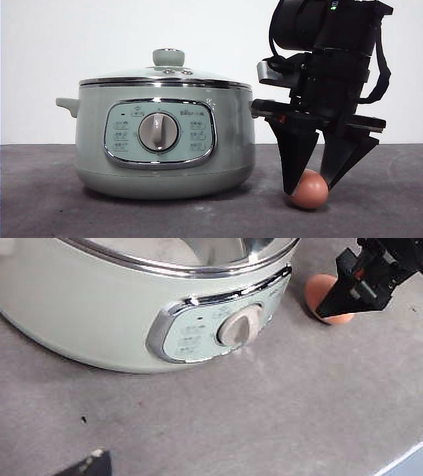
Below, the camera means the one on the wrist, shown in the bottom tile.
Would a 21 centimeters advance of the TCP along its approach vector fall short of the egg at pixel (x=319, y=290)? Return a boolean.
True
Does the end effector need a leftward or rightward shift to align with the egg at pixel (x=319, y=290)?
right
